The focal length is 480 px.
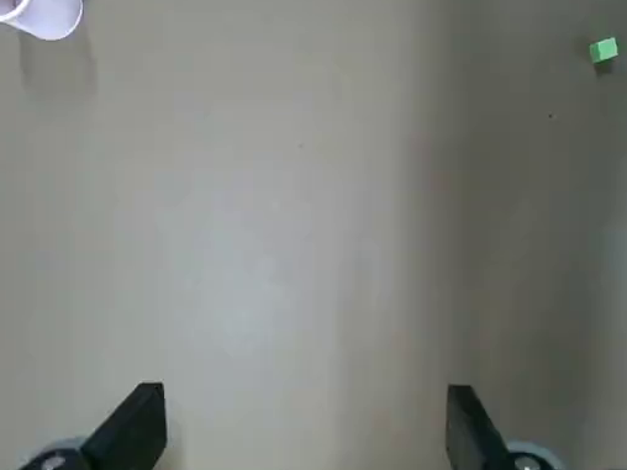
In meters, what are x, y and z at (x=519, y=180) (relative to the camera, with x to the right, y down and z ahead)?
(0.252, -0.067, 0.575)

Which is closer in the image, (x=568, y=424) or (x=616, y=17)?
(x=616, y=17)

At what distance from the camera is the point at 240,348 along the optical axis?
0.63m

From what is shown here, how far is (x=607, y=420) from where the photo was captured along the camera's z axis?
61.5cm

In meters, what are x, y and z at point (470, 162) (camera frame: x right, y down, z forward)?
(0.192, -0.089, 0.576)

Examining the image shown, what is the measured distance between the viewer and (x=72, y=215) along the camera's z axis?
0.62 metres

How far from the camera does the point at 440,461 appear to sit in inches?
25.21

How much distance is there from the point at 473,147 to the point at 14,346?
65.2 centimetres

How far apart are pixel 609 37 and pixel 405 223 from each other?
1.056 feet

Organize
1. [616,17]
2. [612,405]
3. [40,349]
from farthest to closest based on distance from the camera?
[40,349]
[612,405]
[616,17]

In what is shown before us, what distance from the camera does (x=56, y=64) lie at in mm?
593

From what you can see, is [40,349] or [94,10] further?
[40,349]

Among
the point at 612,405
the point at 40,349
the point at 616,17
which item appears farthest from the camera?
the point at 40,349

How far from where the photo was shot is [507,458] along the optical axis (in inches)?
3.84

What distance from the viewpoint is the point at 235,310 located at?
2.054ft

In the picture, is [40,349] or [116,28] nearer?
[116,28]

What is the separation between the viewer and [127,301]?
2.081 ft

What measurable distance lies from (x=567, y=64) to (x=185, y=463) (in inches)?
28.13

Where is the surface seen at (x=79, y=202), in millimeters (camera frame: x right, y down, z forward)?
(-296, -41, 618)

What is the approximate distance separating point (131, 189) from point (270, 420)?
1.162 ft

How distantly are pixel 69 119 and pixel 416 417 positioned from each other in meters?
0.59

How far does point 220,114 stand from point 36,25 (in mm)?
217

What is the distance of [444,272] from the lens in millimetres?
599
